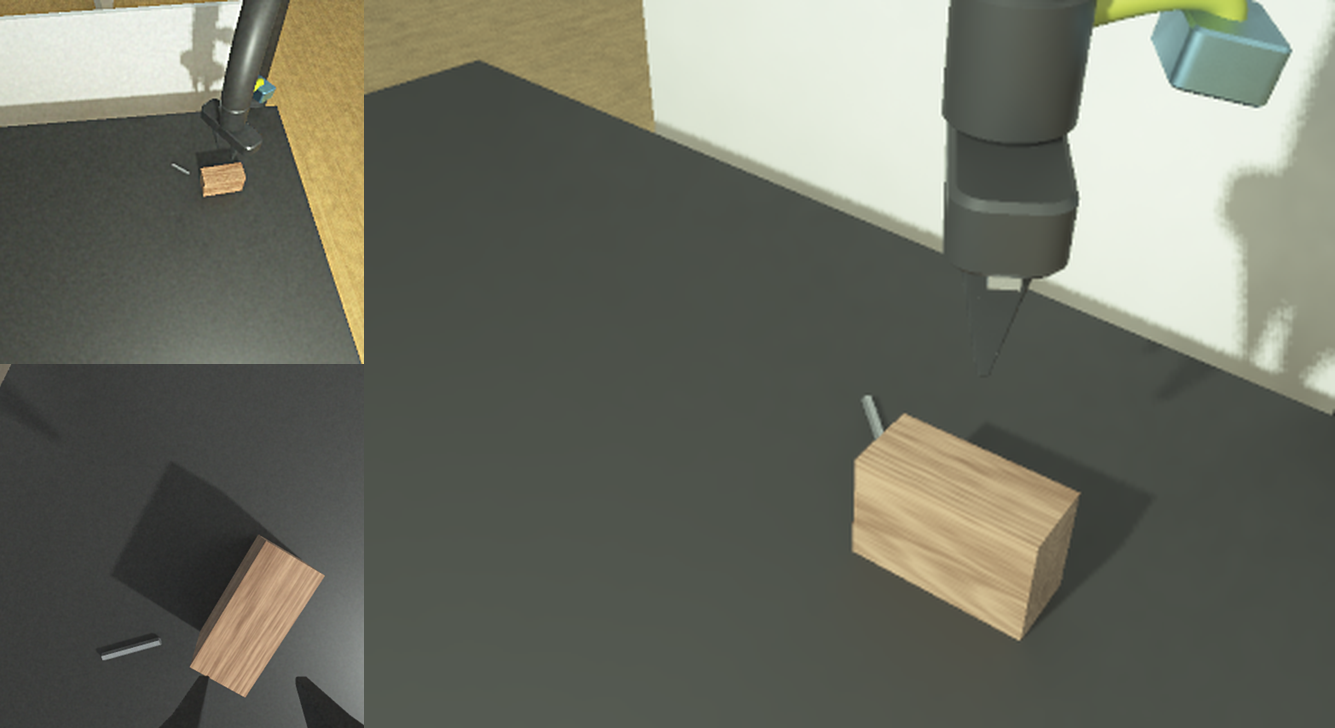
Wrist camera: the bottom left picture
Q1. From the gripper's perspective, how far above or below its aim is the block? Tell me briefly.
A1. Target offset 0.4 cm up.

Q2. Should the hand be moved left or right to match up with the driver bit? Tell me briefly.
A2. The answer is left.

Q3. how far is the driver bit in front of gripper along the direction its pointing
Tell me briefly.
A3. 13.5 cm or so.

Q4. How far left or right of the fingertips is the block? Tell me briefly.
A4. 0.6 cm to the right, more or less.

